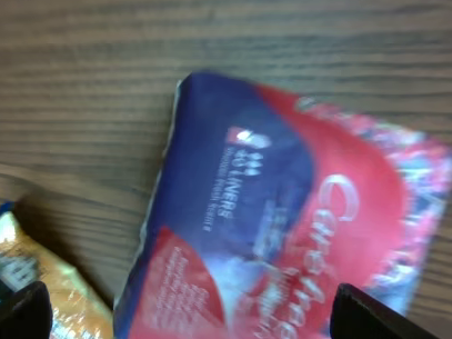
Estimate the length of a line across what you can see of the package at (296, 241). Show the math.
True size ≈ 12.0 cm
Edges: (151, 200), (417, 276)
Size in pixels = √((417 − 151)² + (276 − 200)²) = 277 px
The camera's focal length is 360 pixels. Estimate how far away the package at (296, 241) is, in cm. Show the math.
Distance = focal length × true size / size in pixels = 360 × 12.0 / 277 = 15.6 cm
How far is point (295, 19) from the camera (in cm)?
19.7
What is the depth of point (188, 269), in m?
0.158
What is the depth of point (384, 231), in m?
0.149
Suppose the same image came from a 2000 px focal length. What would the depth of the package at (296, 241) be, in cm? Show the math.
Distance = focal length × true size / size in pixels = 2000 × 12.0 / 277 = 86.6 cm
